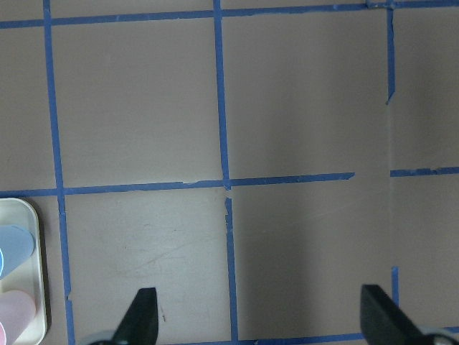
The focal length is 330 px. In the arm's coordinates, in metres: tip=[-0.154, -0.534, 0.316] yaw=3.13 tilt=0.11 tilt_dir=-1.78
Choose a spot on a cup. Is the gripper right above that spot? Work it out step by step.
Cup: pixel (16, 240)
Spot straight below the gripper: (237, 211)
Gap right in the image ≈ -0.297 m
Gap up in the image ≈ -0.028 m
Image right, in the arm's axes = (cos(yaw), sin(yaw)) = (cos(3.13), sin(3.13)) = (-1.000, 0.012)
Image up, in the arm's axes = (-sin(yaw), cos(yaw)) = (-0.012, -1.000)
Move = gap right × image right + gap up × image up = -0.297 × (-1.000, 0.012) + (-0.028) × (-0.012, -1.000) = (0.297, 0.024) m
Target = tip + move = (-0.154, -0.534) + (0.297, 0.024) = (0.143, -0.510) m
Length of the move = √(0.297² + 0.024²) = 0.298 m
Lined up (within 0.02 m)? 0.298 ≥ 0.02, so no
